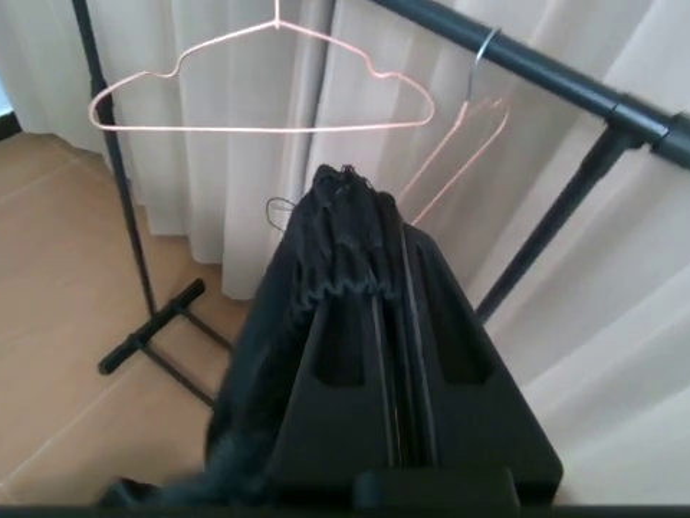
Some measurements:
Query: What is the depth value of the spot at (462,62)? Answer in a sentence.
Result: The spot at (462,62) lies at roughly 65.8 cm from the camera.
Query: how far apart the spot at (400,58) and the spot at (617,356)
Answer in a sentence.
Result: The estimated distance from the spot at (617,356) to the spot at (400,58) is 65.3 cm.
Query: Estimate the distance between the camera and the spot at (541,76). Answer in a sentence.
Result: In this image, the depth of the spot at (541,76) is roughly 35.9 cm.
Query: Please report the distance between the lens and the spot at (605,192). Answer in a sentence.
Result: The distance from the camera to the spot at (605,192) is 69.8 cm.
